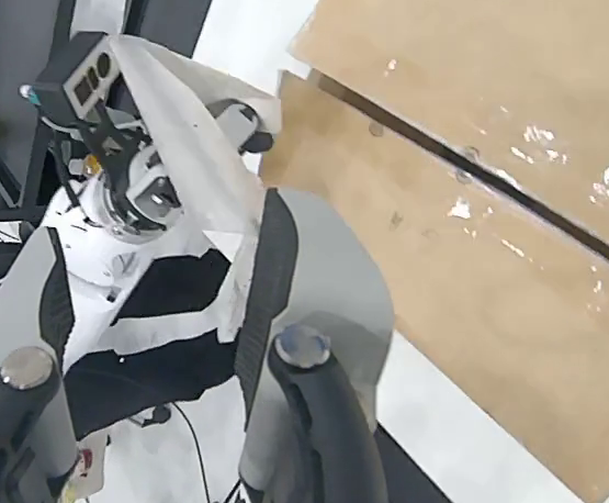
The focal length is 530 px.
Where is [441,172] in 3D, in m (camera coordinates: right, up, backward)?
(0.080, 0.045, -0.342)

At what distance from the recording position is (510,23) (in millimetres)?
310

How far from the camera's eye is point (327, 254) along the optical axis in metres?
0.101

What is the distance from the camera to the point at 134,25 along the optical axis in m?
1.097

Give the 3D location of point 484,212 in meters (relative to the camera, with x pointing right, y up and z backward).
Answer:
(0.100, 0.021, -0.332)

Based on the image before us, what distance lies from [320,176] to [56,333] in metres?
0.322

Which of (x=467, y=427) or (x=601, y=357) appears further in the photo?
(x=467, y=427)

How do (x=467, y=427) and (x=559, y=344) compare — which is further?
(x=467, y=427)

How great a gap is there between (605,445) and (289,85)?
0.936ft

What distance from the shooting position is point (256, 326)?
4.12 inches

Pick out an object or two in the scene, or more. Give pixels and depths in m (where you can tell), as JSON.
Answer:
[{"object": "long clear plastic tape strip", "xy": [195, 144]}, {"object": "brown cardboard box", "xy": [547, 158], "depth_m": 0.297}]

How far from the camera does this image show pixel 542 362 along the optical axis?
329 mm

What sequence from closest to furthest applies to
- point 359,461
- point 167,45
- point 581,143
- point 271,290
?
1. point 359,461
2. point 271,290
3. point 581,143
4. point 167,45

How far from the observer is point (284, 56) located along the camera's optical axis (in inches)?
24.92

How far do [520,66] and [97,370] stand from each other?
879 millimetres

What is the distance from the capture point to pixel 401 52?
1.120ft

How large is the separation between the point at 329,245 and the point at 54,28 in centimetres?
78.2

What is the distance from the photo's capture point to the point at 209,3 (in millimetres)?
986
